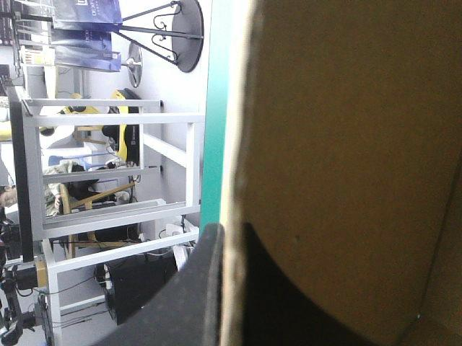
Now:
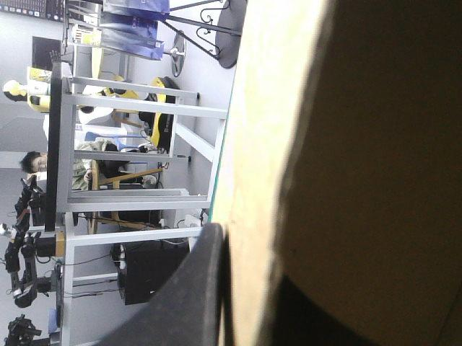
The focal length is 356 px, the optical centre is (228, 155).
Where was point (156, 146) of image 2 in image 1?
[124, 160]
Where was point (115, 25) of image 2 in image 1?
[68, 41]
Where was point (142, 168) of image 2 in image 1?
[113, 185]
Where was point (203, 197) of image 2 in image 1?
[182, 203]
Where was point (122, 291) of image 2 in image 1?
[112, 311]
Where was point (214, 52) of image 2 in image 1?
[172, 58]
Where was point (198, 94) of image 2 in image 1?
[161, 101]
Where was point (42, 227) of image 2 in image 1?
[20, 259]
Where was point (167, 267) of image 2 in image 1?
[155, 279]
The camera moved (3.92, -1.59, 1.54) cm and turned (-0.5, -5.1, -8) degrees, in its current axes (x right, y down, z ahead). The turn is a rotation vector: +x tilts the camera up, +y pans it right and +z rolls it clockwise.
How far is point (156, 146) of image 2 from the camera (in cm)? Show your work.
Match in image 1: (124, 160)
Lens distortion: small
Corrected for the turn = (124, 160) rotated by (0.5, 5.1, 8) degrees = (158, 145)
Disparity in x = 158 - 156 = 2 px, too small to triangulate
Depth by eye ~ 495.5 cm
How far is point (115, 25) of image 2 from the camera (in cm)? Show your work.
Match in image 1: (68, 41)
Lens distortion: small
Corrected for the turn = (68, 41) rotated by (0.5, 5.1, 8) degrees = (121, 23)
Disparity in x = 121 - 115 = 6 px, too small to triangulate
Depth by eye ~ 297.9 cm
